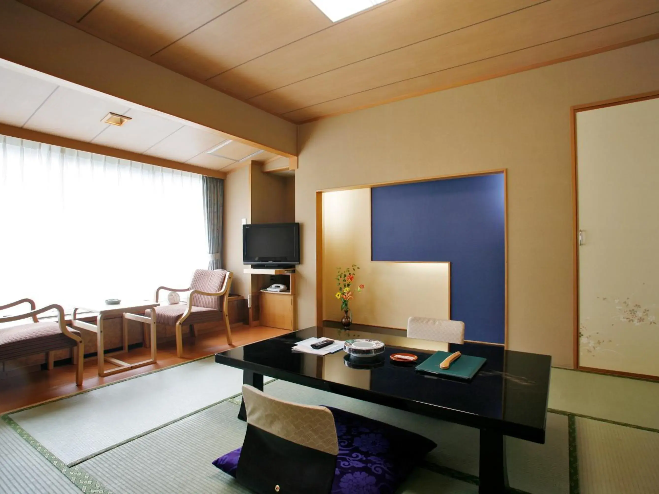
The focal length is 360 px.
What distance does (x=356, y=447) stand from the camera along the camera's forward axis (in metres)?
1.85

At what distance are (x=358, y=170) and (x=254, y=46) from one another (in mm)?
1831

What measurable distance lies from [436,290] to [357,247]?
1.29 m

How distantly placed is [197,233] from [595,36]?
4.93 metres

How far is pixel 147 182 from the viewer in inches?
186

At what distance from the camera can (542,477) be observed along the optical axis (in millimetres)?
1729

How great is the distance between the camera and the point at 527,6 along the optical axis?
8.26 ft

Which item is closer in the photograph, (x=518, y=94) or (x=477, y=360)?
(x=477, y=360)

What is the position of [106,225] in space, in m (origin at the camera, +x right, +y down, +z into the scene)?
(-2.63, -0.26, 4.29)

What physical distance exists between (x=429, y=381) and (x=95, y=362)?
3538 millimetres

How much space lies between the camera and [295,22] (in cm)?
270

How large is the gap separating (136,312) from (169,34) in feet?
8.45

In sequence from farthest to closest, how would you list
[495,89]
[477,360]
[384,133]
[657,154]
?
[384,133] → [495,89] → [657,154] → [477,360]

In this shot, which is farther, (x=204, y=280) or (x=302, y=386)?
(x=204, y=280)

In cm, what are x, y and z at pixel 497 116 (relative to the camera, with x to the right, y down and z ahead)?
(162, -126, 348)

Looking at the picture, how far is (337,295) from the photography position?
525 cm

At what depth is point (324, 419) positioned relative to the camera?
1.25 meters

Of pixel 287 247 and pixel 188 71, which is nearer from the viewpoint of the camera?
pixel 188 71

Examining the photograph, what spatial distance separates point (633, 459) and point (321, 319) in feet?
11.0

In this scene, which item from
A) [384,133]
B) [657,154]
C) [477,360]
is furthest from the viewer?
[384,133]

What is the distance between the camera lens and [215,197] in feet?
18.1

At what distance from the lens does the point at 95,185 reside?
13.8 feet

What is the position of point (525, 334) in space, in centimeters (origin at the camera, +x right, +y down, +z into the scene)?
(182, 82, 337)
